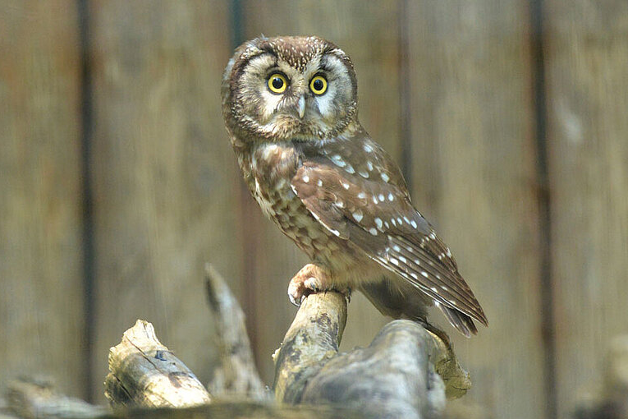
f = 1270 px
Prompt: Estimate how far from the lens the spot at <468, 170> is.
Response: 102.1 cm

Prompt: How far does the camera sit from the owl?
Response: 94.5 cm

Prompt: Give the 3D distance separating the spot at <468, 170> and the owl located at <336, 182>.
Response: 13.2 cm

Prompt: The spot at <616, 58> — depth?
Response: 100.2 cm

